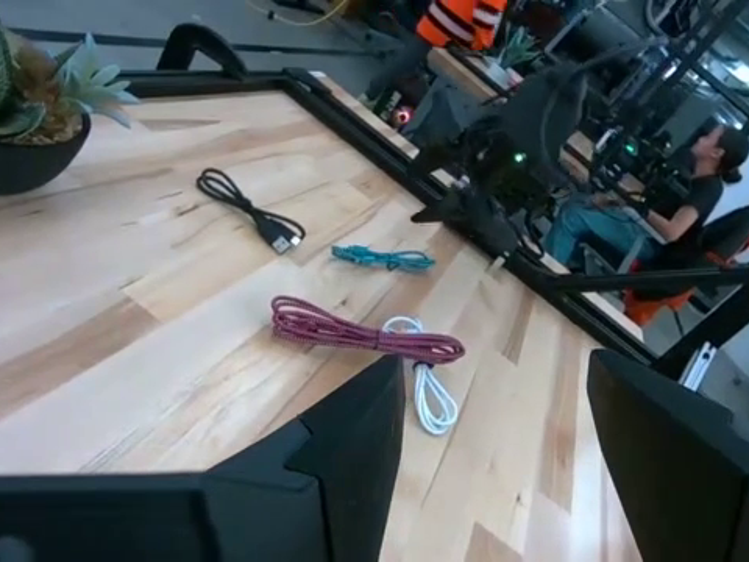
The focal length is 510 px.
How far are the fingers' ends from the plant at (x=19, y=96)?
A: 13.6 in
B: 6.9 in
A
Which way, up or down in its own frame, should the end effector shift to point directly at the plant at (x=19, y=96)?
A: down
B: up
B
